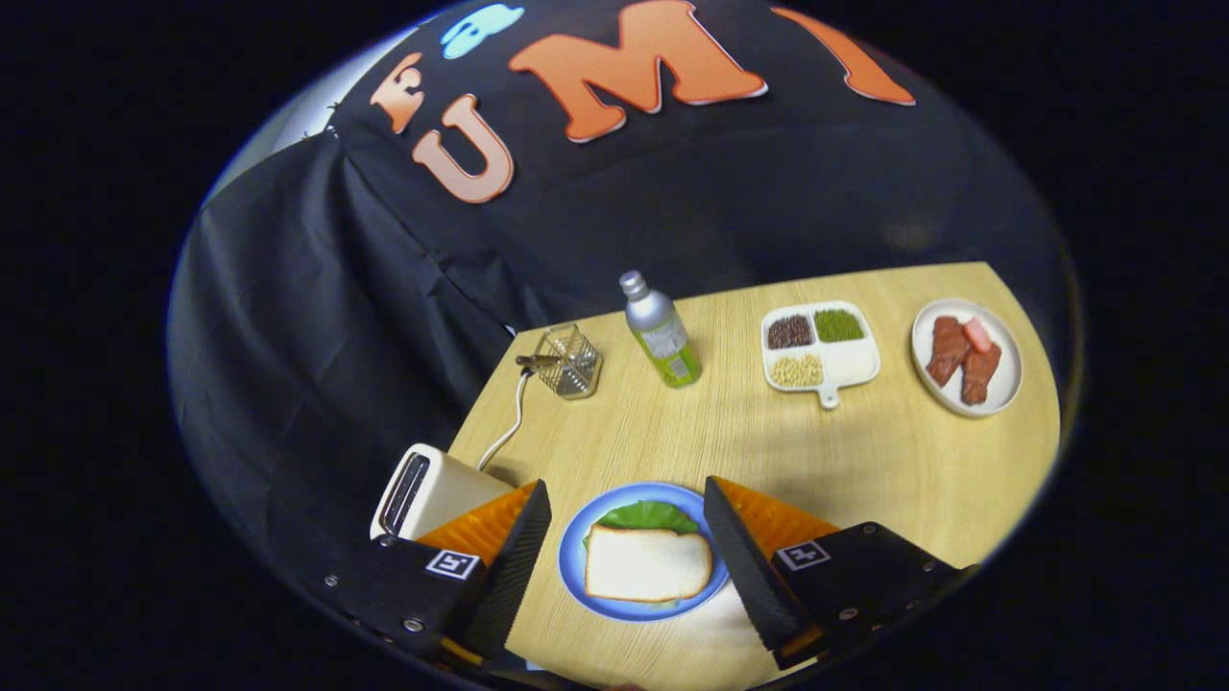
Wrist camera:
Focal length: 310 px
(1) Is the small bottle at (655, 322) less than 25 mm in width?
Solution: no
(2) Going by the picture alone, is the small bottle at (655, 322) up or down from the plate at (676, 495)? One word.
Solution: up
